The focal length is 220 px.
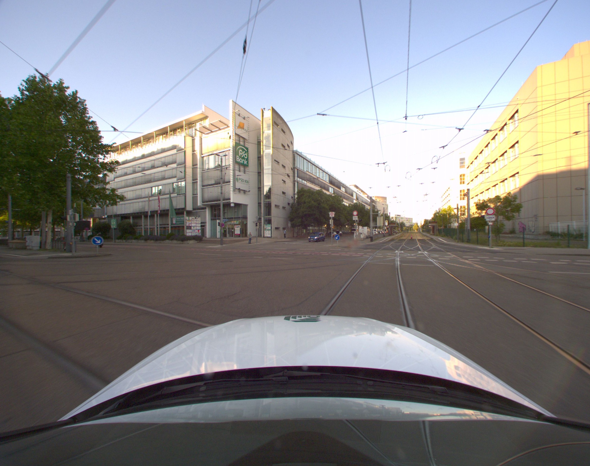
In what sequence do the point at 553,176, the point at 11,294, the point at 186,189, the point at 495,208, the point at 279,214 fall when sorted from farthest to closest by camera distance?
the point at 186,189 → the point at 279,214 → the point at 553,176 → the point at 495,208 → the point at 11,294

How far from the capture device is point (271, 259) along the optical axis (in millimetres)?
13860

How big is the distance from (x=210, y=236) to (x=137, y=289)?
137 ft

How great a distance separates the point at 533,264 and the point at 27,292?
61.2 ft

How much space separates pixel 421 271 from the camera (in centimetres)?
877

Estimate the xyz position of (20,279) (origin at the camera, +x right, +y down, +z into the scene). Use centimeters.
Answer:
(-1053, 178, 834)

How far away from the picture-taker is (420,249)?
19085 mm

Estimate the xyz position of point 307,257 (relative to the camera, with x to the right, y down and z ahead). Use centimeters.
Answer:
(53, 167, 1429)

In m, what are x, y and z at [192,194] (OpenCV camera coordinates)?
(-23.41, -8.10, 48.49)

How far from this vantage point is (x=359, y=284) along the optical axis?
260 inches

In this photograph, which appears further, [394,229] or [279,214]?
[394,229]

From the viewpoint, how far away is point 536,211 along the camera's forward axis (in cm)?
2863

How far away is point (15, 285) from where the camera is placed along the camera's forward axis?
7339mm

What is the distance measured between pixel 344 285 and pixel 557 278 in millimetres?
6842

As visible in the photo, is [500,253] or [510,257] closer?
[510,257]

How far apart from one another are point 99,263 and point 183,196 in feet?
122

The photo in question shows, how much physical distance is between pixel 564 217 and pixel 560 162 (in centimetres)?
658

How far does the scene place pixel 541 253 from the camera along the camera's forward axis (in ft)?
46.6

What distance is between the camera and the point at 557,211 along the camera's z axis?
2709 centimetres

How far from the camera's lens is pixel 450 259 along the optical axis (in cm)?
1238

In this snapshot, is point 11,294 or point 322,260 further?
point 322,260

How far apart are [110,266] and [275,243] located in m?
24.7

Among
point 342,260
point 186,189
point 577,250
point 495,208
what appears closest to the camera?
point 342,260
